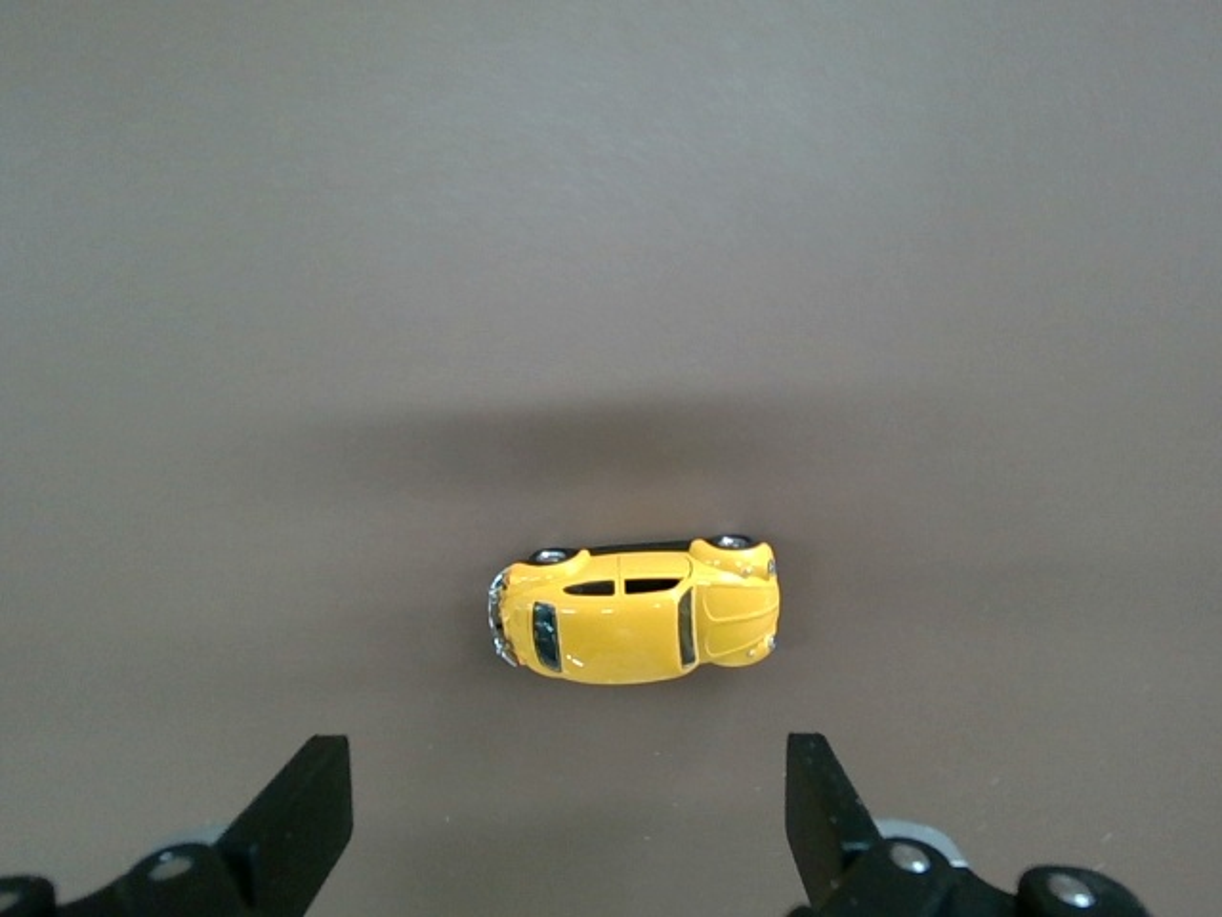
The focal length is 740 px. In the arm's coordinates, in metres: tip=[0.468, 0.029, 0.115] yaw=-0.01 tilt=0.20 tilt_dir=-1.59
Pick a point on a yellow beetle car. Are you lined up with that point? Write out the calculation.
Yellow beetle car: pixel (617, 612)
Spot straight below the gripper: (590, 535)
Offset right in the image ≈ 0.010 m
Offset up in the image ≈ -0.014 m
Image right, in the arm's axes = (cos(yaw), sin(yaw)) = (cos(-0.01), sin(-0.01)) = (1.000, -0.010)
Image up, in the arm's axes = (-sin(yaw), cos(yaw)) = (0.010, 1.000)
Move = offset right · image right + offset up · image up = 0.010 · (1.000, -0.010) + (-0.014) · (0.010, 1.000) = (0.010, -0.014) m
Target = tip + move = (0.468, 0.029) + (0.010, -0.014) = (0.478, 0.015) m
Length of the move = √(0.010² + (-0.014)²) = 0.017 m
Lined up (within 0.02 m)? 0.017 < 0.02, so yes
